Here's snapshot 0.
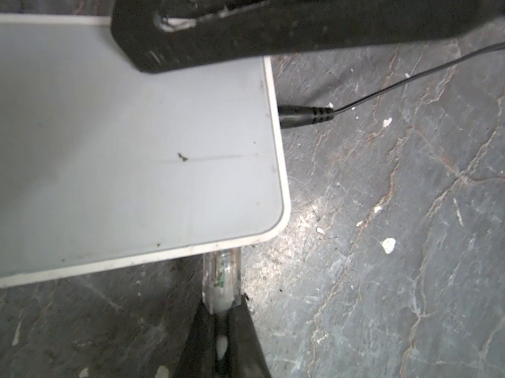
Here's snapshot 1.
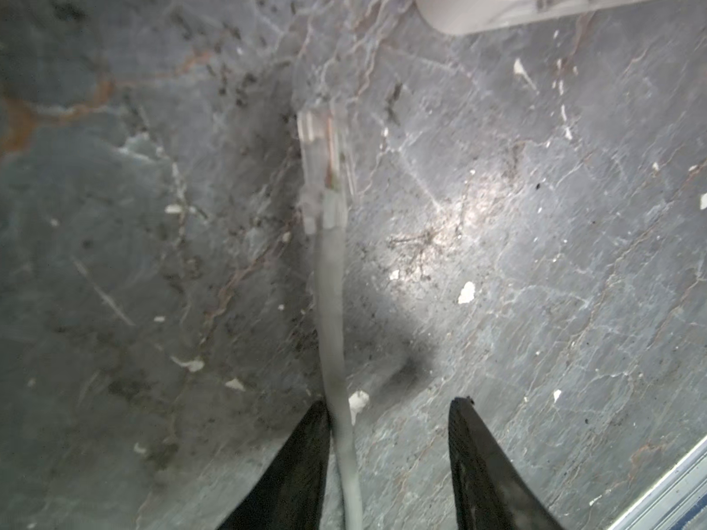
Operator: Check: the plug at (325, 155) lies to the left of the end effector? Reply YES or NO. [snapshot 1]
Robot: YES
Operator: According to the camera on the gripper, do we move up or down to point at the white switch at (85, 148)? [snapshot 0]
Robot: up
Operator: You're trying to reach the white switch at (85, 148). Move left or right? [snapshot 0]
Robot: left
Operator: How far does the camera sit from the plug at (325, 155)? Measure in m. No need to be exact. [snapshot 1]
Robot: 0.08 m
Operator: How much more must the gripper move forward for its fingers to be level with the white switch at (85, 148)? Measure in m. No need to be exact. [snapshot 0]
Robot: 0.01 m
